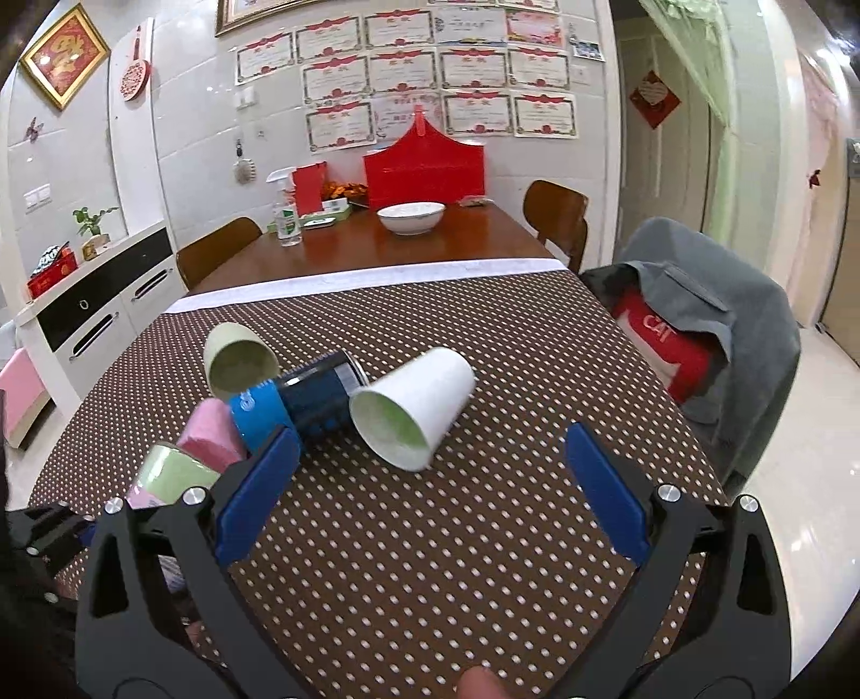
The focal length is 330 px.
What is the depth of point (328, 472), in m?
0.24
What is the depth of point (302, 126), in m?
1.05
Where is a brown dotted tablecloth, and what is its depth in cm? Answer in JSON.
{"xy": [484, 538], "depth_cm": 18.9}
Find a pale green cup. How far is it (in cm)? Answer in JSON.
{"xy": [237, 363], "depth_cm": 30.5}
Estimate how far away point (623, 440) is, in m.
0.24
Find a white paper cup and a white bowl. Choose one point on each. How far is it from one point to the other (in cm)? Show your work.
White paper cup: pixel (411, 406), depth ~ 21.6 cm
White bowl: pixel (411, 216), depth ~ 73.4 cm
Offset in the image plane ~ 32.4 cm
Depth offset = 73.4 - 21.6 = 51.8 cm
Total distance = sqrt(offset in the image plane**2 + depth offset**2) = sqrt(32.4**2 + 51.8**2) = 61.1 cm
